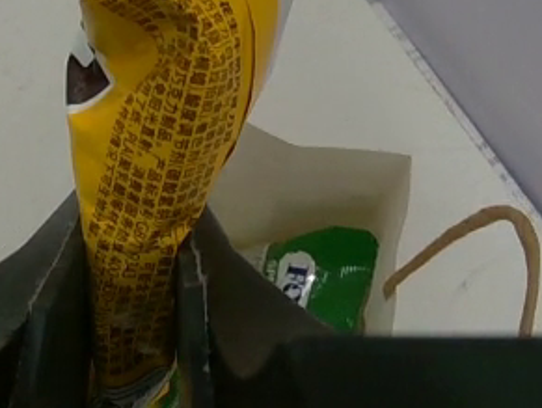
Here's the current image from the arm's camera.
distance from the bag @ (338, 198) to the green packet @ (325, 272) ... 3.0 centimeters.
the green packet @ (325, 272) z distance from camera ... 30.2 centimeters.
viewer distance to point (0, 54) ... 48.9 centimeters.
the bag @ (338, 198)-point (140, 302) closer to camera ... Point (140, 302).
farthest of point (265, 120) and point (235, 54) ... Point (265, 120).
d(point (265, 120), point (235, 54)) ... 40.1 centimeters.
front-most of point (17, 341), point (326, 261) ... Point (17, 341).
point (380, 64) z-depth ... 53.1 centimeters.
